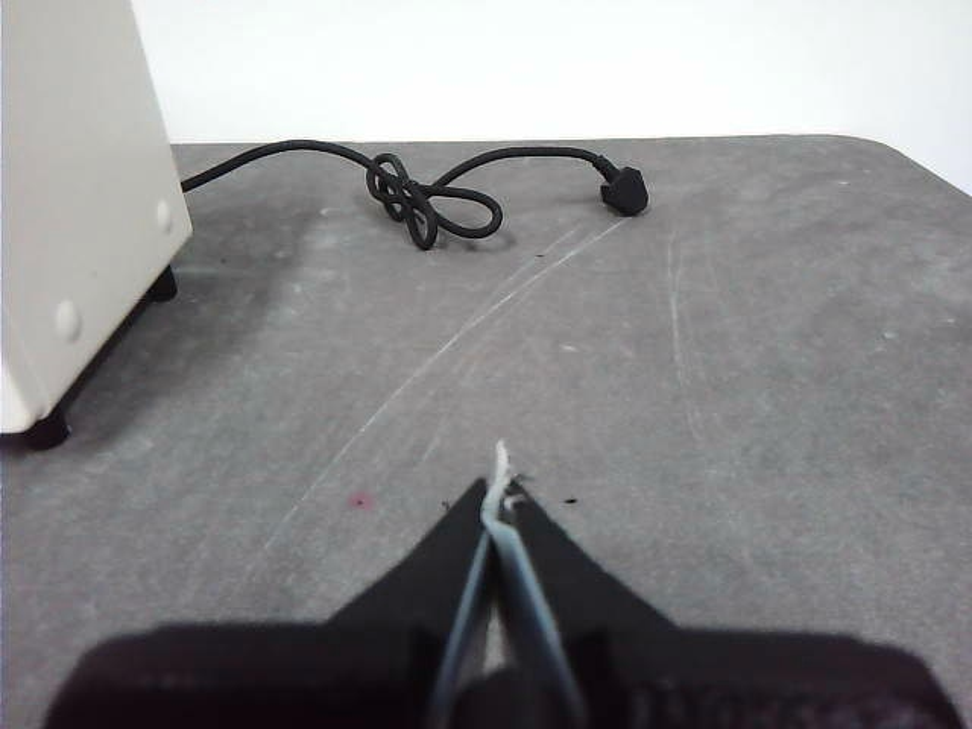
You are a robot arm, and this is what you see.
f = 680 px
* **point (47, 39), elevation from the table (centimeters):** 16.2
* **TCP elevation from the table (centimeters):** 11.2
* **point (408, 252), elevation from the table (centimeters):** 0.0
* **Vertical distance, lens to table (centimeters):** 20.8
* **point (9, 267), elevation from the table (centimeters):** 9.1
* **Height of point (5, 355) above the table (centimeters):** 6.4
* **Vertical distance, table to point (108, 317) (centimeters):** 3.9
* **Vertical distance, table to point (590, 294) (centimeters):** 0.0
